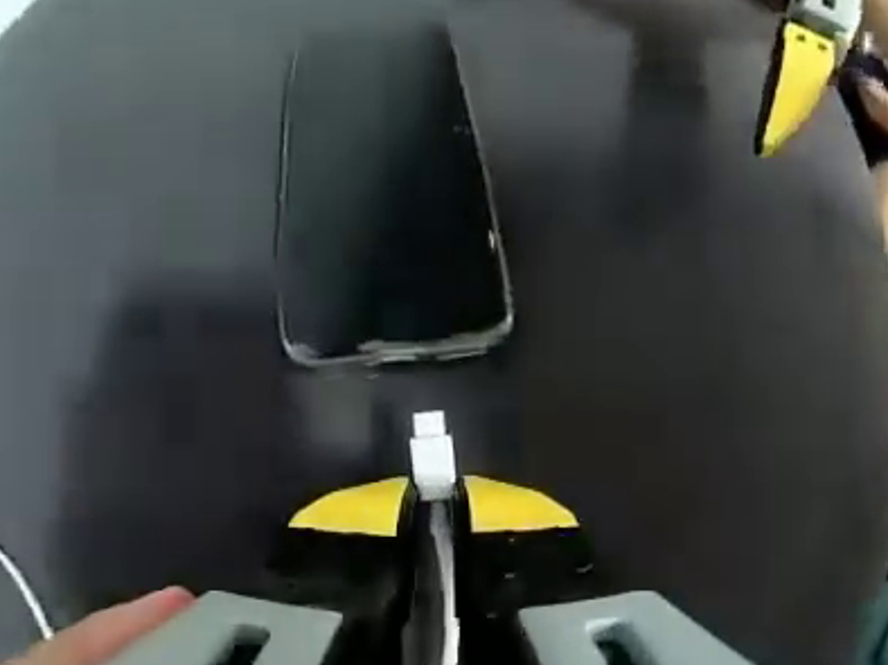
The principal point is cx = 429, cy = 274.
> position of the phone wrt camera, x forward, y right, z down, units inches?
(6.8, -0.6, -1.1)
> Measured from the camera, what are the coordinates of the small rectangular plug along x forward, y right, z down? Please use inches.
(4.5, 0.0, 1.9)
